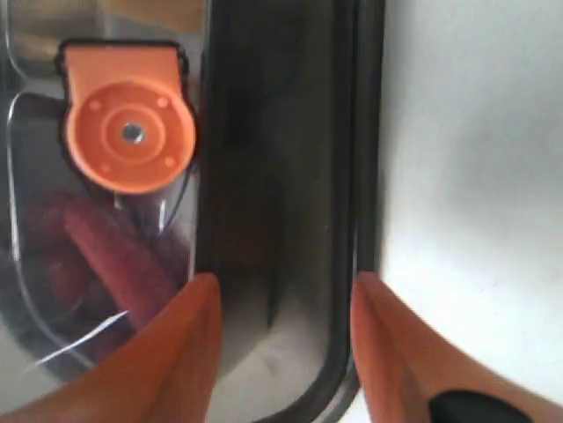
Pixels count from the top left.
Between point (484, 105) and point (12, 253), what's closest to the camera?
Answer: Point (484, 105).
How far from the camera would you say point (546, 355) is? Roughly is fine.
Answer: 0.14 meters.
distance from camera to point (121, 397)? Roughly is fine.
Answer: 0.06 meters.
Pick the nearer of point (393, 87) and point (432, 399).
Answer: Point (432, 399).
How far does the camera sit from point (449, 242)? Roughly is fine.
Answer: 0.15 meters.
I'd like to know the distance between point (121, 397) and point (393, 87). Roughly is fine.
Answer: 0.13 meters.
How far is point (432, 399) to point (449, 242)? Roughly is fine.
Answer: 0.09 meters.
